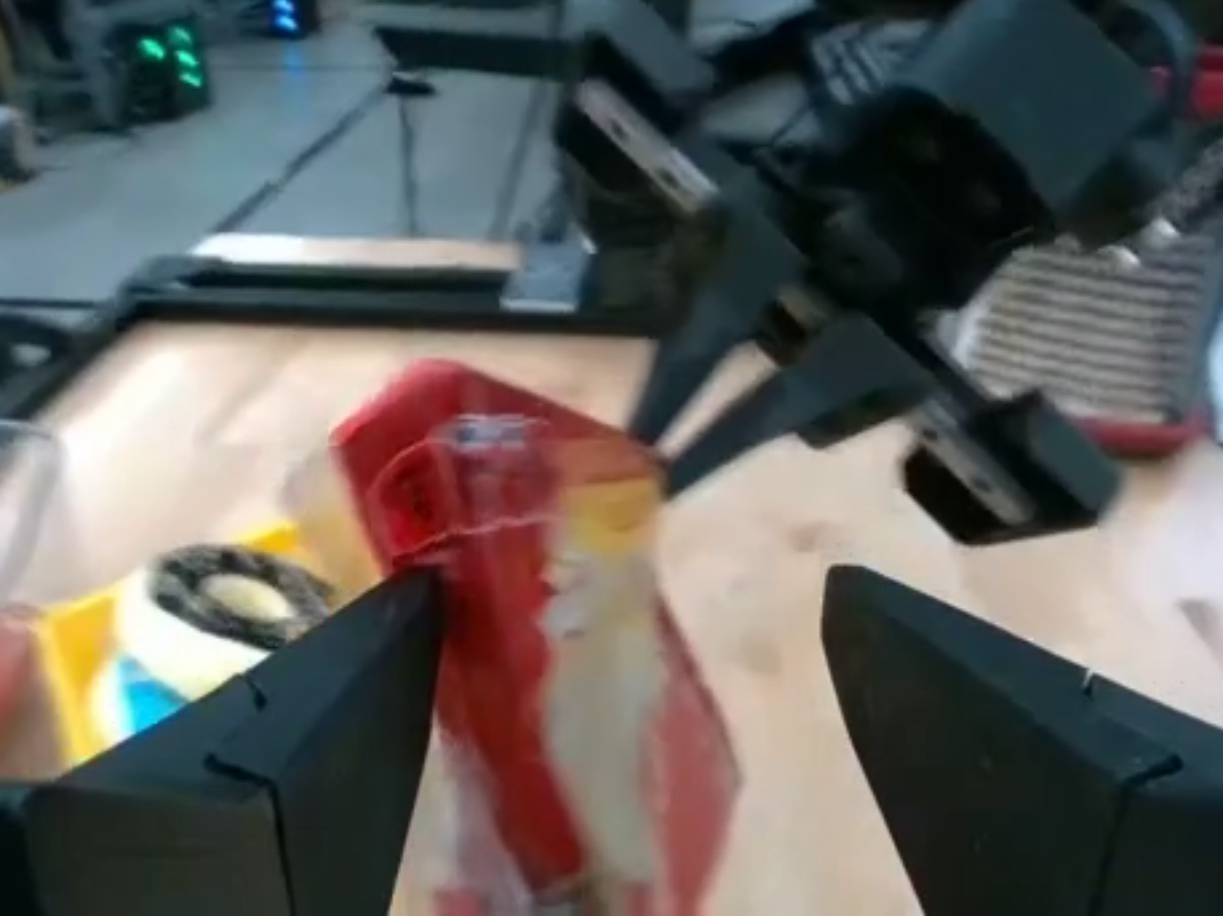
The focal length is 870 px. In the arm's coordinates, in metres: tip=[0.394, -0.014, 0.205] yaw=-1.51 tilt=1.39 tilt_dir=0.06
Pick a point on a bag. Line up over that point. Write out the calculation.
Bag: pixel (530, 626)
Spot straight below the gripper: (624, 675)
Error right in the image ≈ -0.013 m
Error up in the image ≈ -0.003 m
Image right, in the arm's axes = (cos(yaw), sin(yaw)) = (cos(-1.51), sin(-1.51)) = (0.061, -0.998)
Image up, in the arm's axes = (-sin(yaw), cos(yaw)) = (0.998, 0.061)
Move = error right × image right + error up × image up = -0.013 × (0.061, -0.998) + (-0.003) × (0.998, 0.061) = (-0.004, 0.013) m
Target = tip + move = (0.394, -0.014) + (-0.004, 0.013) = (0.390, -0.001) m
Length of the move = √((-0.004)² + 0.013²) = 0.014 m
Lined up to begin with (within 0.02 m)? 0.014 < 0.02, so yes
